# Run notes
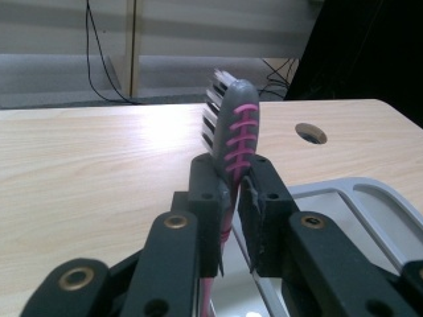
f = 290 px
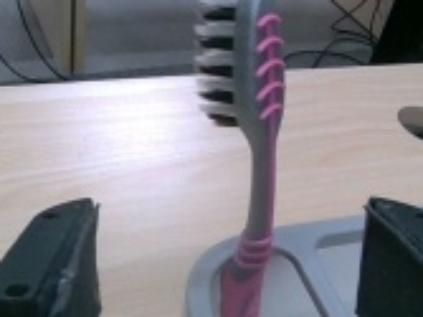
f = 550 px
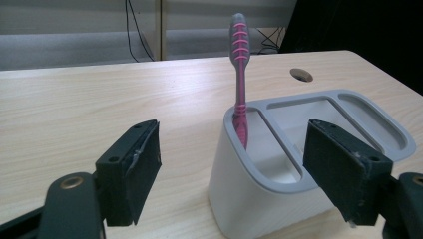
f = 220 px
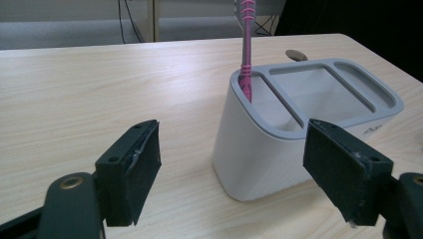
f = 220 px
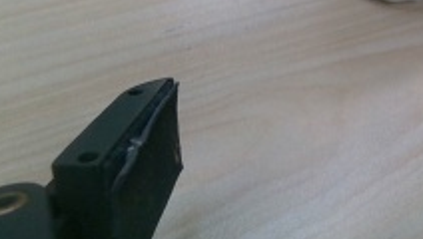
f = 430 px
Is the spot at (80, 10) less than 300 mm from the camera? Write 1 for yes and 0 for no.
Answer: 1
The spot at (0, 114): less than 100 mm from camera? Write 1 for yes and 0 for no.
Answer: 0
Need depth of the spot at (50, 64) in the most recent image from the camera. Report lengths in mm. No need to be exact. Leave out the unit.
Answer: 159
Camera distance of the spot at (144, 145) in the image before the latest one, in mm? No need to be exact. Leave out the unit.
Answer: 80
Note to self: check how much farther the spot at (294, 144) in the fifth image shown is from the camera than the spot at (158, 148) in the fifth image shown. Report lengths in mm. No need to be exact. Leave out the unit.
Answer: 51
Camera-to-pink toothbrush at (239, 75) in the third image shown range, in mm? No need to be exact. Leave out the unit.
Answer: 164
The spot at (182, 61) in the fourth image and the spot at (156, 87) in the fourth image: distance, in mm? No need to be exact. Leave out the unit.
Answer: 82
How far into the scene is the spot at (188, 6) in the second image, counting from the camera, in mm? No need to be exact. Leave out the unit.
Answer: 1800
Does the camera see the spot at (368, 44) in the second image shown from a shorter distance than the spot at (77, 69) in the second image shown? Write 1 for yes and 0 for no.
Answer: 0
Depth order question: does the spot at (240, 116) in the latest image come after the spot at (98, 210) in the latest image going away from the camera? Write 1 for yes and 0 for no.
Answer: 1
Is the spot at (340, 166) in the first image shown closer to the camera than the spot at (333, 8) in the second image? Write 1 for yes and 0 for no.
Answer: 1
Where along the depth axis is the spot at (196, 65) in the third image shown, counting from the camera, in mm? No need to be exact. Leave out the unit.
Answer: 408
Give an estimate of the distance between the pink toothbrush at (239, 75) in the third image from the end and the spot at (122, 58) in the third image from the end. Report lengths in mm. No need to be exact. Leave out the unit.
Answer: 1504
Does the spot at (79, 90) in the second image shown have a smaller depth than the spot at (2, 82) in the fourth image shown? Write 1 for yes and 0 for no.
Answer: 0
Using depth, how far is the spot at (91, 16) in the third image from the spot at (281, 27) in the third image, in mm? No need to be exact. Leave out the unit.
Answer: 1392
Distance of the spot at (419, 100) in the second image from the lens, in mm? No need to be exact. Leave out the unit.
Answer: 464
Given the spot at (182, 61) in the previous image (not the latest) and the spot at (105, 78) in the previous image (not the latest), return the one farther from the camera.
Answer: spot at (182, 61) in the previous image (not the latest)
